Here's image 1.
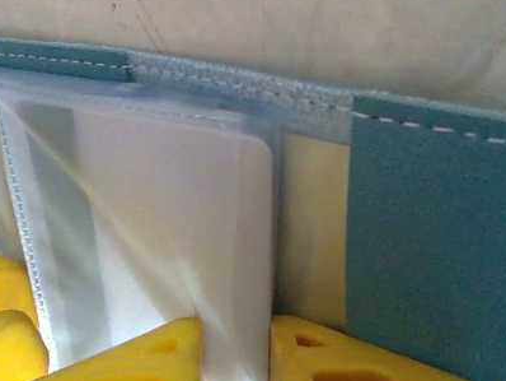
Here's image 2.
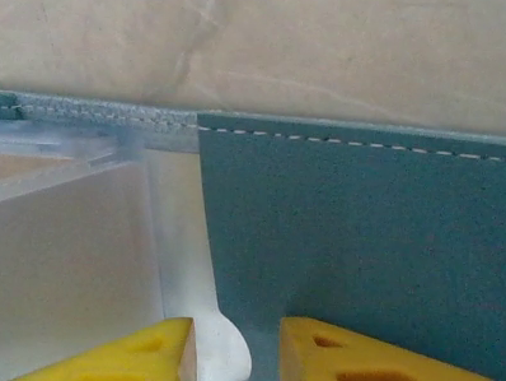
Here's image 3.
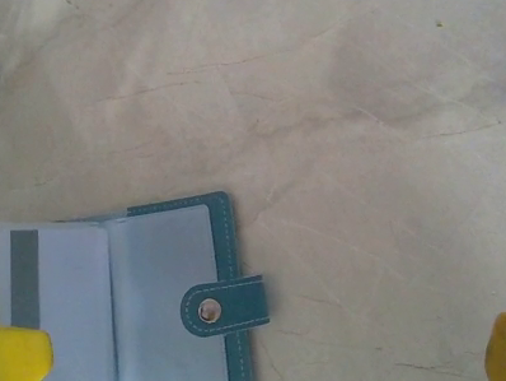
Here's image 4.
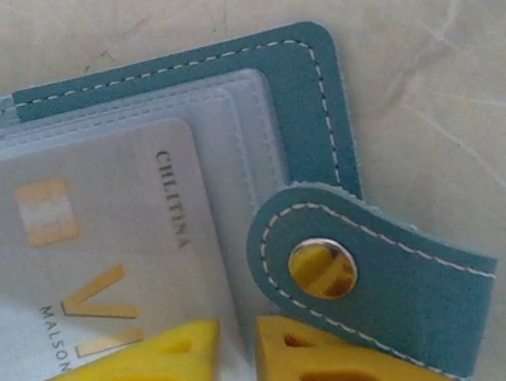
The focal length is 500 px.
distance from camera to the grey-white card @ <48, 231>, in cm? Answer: 8.7
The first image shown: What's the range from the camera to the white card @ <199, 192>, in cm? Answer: 8.2
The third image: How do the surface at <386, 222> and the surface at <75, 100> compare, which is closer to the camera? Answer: surface at <386, 222>
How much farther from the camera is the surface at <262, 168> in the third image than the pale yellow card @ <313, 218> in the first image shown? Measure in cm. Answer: 16.7
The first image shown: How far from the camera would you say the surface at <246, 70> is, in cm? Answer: 7.5
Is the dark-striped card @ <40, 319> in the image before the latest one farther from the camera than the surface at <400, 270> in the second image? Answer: yes
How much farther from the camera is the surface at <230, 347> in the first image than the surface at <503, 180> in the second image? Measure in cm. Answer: 2.7
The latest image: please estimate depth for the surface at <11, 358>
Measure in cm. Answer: 9.1
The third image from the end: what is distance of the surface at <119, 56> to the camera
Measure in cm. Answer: 8.8
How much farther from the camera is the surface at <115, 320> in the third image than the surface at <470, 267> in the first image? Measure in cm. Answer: 18.6
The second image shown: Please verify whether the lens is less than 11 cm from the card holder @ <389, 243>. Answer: yes
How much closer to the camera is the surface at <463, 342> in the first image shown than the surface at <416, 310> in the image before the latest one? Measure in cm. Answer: 14.7
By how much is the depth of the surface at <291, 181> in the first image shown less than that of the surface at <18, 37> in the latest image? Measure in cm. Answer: 2.3
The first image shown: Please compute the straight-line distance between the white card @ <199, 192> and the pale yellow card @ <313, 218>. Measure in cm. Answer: 1.9
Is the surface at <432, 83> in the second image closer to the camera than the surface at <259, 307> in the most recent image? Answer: yes
